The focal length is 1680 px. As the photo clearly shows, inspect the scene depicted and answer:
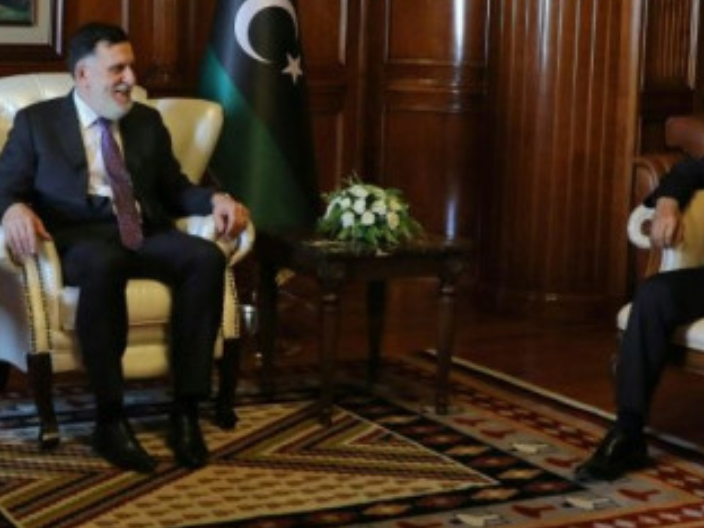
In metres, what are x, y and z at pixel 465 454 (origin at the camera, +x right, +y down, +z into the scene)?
(0.32, 0.55, 4.93)

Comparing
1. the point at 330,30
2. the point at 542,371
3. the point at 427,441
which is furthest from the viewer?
the point at 330,30

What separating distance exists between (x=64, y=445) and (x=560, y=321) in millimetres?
2739

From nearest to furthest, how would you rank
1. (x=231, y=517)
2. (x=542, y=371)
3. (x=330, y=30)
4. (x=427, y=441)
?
(x=231, y=517), (x=427, y=441), (x=542, y=371), (x=330, y=30)

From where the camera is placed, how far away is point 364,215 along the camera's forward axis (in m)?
5.13

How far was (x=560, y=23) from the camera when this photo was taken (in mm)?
6825

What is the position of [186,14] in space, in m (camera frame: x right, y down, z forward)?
(-0.69, -1.04, 6.98)

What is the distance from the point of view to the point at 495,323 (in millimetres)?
6904

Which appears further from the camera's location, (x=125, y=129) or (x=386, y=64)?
(x=386, y=64)

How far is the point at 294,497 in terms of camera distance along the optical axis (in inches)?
174

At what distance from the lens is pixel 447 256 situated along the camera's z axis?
204 inches

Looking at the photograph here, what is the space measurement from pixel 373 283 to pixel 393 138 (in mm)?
2220

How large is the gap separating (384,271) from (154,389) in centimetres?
94

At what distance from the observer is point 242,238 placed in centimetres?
495

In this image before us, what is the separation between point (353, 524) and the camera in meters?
4.25

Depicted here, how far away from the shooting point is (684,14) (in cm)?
690

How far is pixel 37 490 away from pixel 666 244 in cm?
197

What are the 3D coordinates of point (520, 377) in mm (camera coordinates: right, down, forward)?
(576, 392, 5923)

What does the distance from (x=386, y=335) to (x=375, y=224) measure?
151cm

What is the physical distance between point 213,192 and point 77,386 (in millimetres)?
961

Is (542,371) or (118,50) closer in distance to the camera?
(118,50)

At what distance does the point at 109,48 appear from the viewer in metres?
4.80
